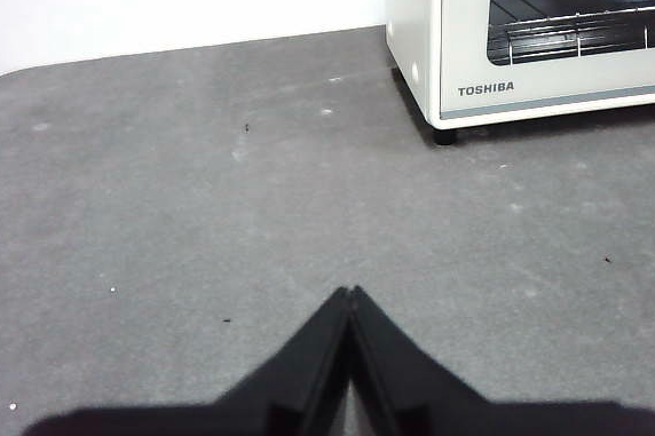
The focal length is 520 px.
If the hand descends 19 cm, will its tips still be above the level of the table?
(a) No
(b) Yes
(a) No
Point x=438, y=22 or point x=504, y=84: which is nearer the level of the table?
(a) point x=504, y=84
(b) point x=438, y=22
(a) point x=504, y=84
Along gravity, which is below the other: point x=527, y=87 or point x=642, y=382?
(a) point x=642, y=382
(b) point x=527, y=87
(a) point x=642, y=382
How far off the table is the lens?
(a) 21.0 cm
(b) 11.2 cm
(a) 21.0 cm
